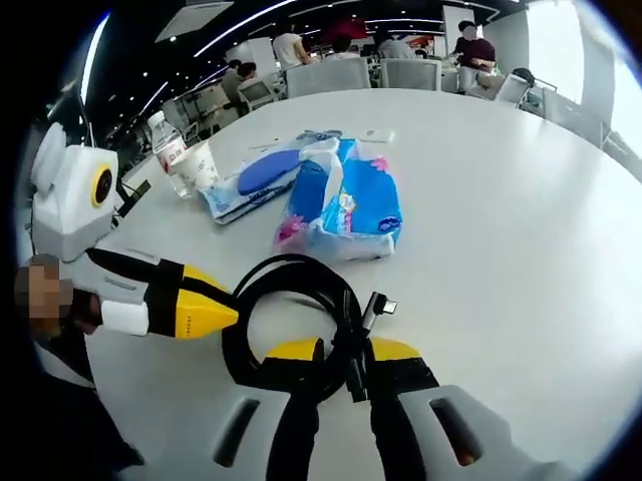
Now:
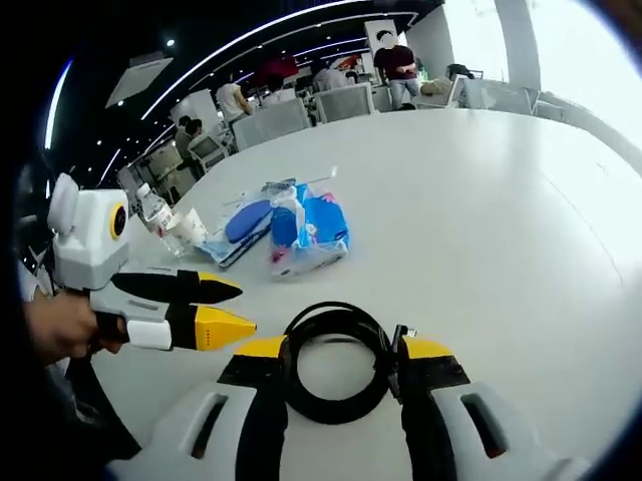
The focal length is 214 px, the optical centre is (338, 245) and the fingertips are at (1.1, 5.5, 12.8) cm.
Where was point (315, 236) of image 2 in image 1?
[350, 216]
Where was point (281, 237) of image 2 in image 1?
[300, 205]
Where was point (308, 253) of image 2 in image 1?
[333, 241]
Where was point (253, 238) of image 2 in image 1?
[267, 195]
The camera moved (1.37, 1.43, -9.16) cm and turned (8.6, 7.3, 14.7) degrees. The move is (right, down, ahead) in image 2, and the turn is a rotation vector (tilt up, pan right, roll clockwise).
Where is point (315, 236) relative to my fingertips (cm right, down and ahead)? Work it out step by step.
Match in image 1: (350, 216)
Lens distortion: small
Without the rotation = (350, 216) rotated by (-8.6, -7.3, -14.7) degrees = (319, 249)
Shift in y = 249 - 236 = 13 px
Pixels from centre = 249 - 245 = 4 px
Depth = (focal length * move down - pixels from centre * move ahead) / shift = (214 * 1.43 - 4 * (-9.16)) / 13 = (306.02 - (-36.64)) / 13 = 342.66 / 13 = 26.4 cm
Right of the camera = (x - centre x) * depth / focal length = (315 - 338) * 26.4 / 214 = -2.8 cm
Down from the camera = (y - centre y) * depth / focal length = (236 - 245) * 26.4 / 214 = -1.1 cm
From the fingertips = (right, down, depth) - fingertips = (-2.8, -1.1, 26.4) - (1.1, 5.5, 12.8) = (-3.9, -6.6, 13.6) cm
Between the fingers? no
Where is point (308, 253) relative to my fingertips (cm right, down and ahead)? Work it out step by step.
Match in image 1: (333, 241)
Lens distortion: small
Without the rotation = (333, 241) rotated by (-8.6, -7.3, -14.7) degrees = (309, 278)
Shift in y = 278 - 253 = 25 px
Pixels from centre = 278 - 245 = 33 px
Depth = (focal length * move down - pixels from centre * move ahead) / shift = (214 * 1.43 - 33 * (-9.16)) / 25 = (306.02 - (-302.28)) / 25 = 608.3 / 25 = 24.3 cm
Right of the camera = (x - centre x) * depth / focal length = (308 - 338) * 24.3 / 214 = -3.4 cm
Down from the camera = (y - centre y) * depth / focal length = (253 - 245) * 24.3 / 214 = 0.9 cm
From the fingertips = (right, down, depth) - fingertips = (-3.4, 0.9, 24.3) - (1.1, 5.5, 12.8) = (-4.5, -4.6, 11.5) cm
Between the fingers? no
